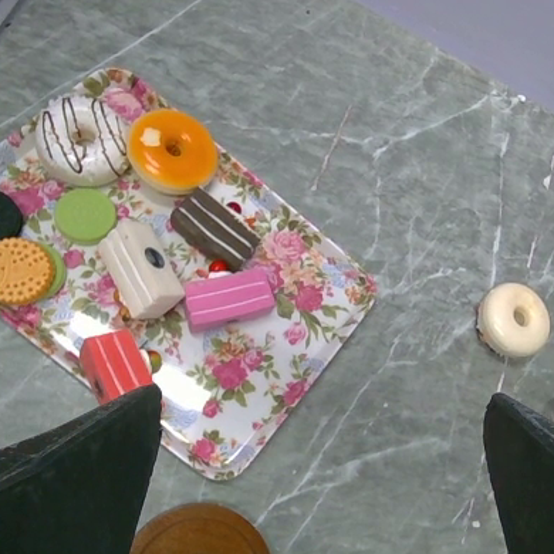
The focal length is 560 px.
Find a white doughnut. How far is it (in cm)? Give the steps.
Pixel: (81, 134)
Edges: (36, 140), (125, 140)
Size in the image = 125 - 36 = 89 px
Real size ≈ 6.3 cm
Depth = focal length * real size / size in the image = 560 * 6.3 / 89 = 39.6 cm
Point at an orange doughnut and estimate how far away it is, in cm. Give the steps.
Pixel: (172, 154)
Edges: (152, 112), (191, 191)
Size in the image = sqrt((191 - 152)^2 + (191 - 112)^2) = 88 px
Real size ≈ 6.8 cm
Depth = focal length * real size / size in the image = 560 * 6.8 / 88 = 43.3 cm
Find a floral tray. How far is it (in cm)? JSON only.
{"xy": [233, 381], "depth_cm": 43.6}
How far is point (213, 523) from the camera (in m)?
0.401
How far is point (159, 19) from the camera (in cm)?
49.3
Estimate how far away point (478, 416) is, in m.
0.497
